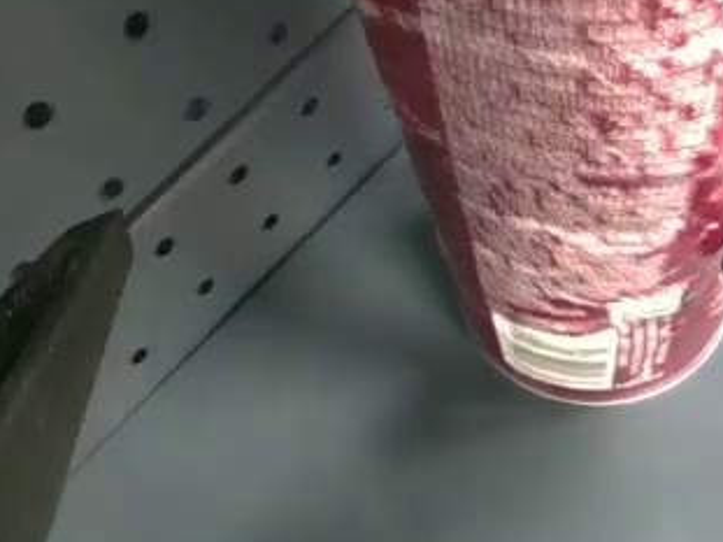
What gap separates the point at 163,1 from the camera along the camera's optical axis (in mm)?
144

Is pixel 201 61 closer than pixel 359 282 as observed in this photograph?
Yes

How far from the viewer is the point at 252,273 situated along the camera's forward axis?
209mm

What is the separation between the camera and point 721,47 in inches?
3.36

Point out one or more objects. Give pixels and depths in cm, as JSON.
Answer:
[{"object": "dark red chip can", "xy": [598, 117], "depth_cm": 9.2}]

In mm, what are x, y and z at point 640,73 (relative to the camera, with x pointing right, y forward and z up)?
(31, 86, 22)

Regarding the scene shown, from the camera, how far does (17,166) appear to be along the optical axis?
0.469 ft

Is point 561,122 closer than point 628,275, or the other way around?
point 561,122

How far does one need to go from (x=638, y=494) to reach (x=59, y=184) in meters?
0.143

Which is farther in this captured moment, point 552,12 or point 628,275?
point 628,275

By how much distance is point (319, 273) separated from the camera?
215 mm

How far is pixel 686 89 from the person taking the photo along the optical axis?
9.0 centimetres

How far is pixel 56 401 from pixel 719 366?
0.152 m

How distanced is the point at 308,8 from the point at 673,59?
3.98 inches

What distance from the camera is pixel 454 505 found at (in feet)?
0.594

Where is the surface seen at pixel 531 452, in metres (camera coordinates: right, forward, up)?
(0.041, 0.183, -0.044)

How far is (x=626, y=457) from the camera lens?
178 millimetres

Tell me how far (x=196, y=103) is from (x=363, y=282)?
0.234 ft
